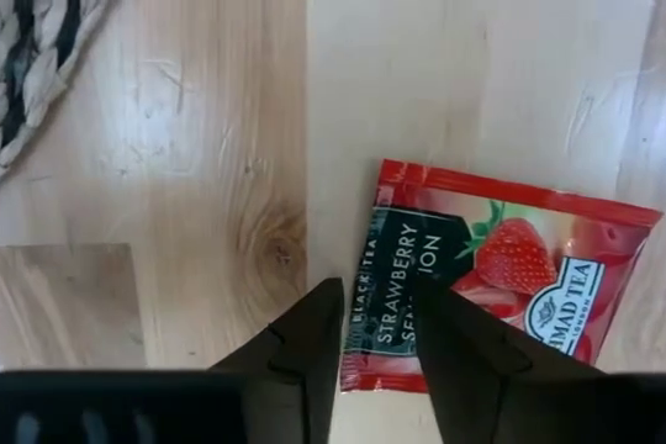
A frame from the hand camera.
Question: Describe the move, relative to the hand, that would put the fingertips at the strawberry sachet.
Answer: Right by 3.5 cm, up by 1.8 cm, back by 0.9 cm

